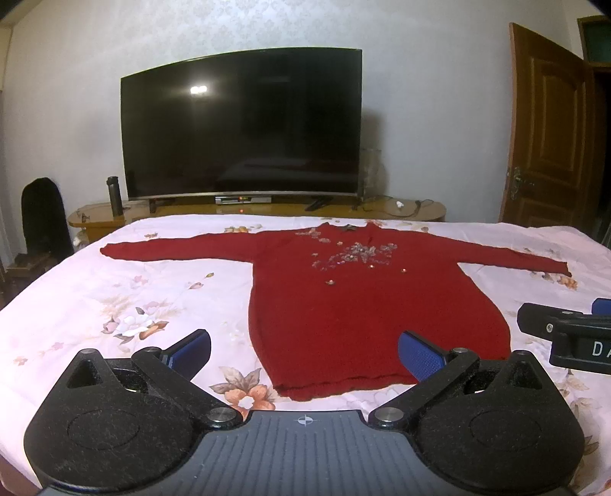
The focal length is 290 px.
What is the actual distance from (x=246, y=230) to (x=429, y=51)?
1424 mm

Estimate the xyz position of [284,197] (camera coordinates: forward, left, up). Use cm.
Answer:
(136.3, 10.9, 30.6)

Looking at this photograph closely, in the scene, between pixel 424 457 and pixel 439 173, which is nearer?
pixel 424 457

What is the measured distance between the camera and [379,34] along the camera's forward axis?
1163 mm

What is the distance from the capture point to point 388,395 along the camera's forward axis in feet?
0.946

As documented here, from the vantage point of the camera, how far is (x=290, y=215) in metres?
1.222

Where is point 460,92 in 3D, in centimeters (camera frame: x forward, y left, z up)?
(125.6, -86.5, 95.2)

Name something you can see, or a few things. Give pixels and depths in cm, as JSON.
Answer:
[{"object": "wooden TV bench", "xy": [405, 210], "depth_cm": 133.0}, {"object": "large dark TV", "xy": [244, 126], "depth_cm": 119.3}, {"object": "bed", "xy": [96, 298], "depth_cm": 44.2}, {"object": "red knit sweater", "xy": [355, 301], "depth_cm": 45.7}, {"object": "dark flask", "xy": [115, 197], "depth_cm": 122.9}]

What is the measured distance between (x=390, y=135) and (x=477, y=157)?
1.830 ft

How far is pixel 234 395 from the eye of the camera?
11.61 inches

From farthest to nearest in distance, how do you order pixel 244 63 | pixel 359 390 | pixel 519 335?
pixel 244 63, pixel 519 335, pixel 359 390

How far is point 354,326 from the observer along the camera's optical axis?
399mm

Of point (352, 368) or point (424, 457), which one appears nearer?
point (424, 457)

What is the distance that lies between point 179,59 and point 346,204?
1.310 metres

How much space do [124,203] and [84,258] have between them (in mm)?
1042

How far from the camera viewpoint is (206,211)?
129.1cm

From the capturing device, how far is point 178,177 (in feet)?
4.279

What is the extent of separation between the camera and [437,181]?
1.507 meters
